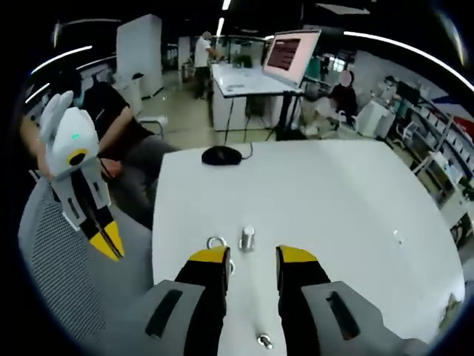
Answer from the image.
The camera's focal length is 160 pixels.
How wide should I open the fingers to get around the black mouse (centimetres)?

5.6cm.

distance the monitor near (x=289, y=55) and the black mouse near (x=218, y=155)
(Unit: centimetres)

50.6cm.

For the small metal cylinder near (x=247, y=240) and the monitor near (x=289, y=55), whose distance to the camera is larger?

The monitor.

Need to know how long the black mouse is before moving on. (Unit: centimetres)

11.5cm.

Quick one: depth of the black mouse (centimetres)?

43.3cm.

